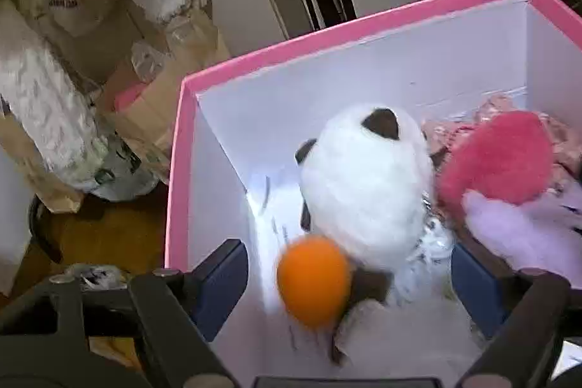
[request] In a horizontally flipped copy of this photo, which side of the orange ball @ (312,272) would the purple plush @ (560,234) be on: right or left?
[reply] left
[request] If a robot wrongly reported which side of the white plush @ (365,185) the purple plush @ (560,234) is on, what did it report, right or left?
[reply] left
[request] Working up from the photo's lower edge, would the white plush @ (365,185) be met later than the orange ball?
[reply] yes
